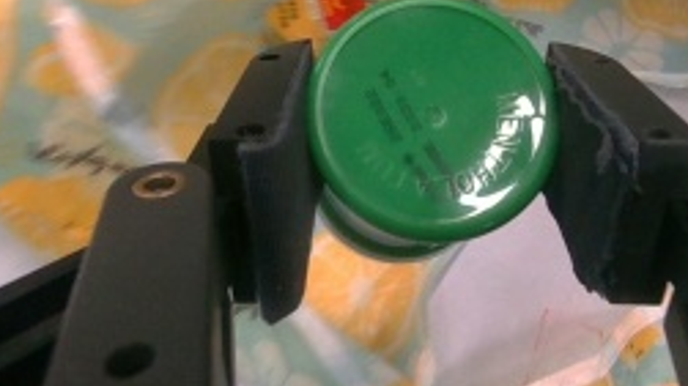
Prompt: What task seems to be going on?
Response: Gripping a round container

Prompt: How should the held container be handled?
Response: Grip it evenly from both sides, firmly enough that it doesn't slip but without crushing it.

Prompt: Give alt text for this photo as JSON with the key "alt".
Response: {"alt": "A black gripper holding a round green-topped container above a cloth with a fruit and flower pattern"}

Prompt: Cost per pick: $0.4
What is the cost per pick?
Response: The cost per pick is $0.4.

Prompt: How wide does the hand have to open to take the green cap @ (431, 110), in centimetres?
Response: 3.6 cm

